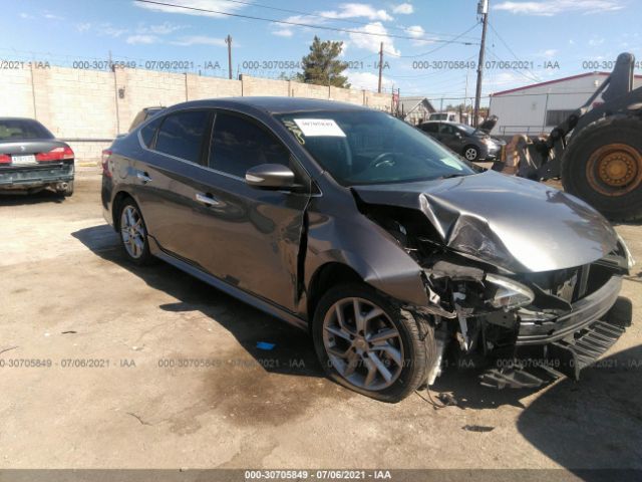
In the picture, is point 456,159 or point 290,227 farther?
point 456,159

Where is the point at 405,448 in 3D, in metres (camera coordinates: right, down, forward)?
(0.43, 1.06, 2.50)

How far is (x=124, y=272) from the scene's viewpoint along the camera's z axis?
512 centimetres

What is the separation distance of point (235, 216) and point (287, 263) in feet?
2.07

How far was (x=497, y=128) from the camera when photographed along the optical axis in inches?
1401

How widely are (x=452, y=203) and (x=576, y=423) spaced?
1385 mm

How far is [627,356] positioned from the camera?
11.2ft

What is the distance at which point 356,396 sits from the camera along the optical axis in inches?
117

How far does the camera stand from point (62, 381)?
3098 mm

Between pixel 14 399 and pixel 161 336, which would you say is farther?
pixel 161 336

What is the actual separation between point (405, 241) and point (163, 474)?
1.72 m

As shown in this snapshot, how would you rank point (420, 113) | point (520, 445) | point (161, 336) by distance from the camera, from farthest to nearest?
point (420, 113) > point (161, 336) > point (520, 445)

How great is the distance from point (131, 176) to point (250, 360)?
256 centimetres

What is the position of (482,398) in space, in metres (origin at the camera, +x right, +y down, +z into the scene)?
(0.97, 0.94, 2.94)

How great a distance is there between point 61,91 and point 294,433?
18792 millimetres

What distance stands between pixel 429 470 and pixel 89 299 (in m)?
3.34

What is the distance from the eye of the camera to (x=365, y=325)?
9.34 feet

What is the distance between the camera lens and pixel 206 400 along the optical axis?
291cm

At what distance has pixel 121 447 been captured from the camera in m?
2.49

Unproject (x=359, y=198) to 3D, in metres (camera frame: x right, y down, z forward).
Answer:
(0.23, -0.25, 2.89)

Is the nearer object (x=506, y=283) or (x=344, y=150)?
(x=506, y=283)

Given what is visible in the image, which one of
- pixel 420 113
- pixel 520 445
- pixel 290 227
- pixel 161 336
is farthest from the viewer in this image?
pixel 420 113

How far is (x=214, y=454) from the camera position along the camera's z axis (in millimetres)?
2453
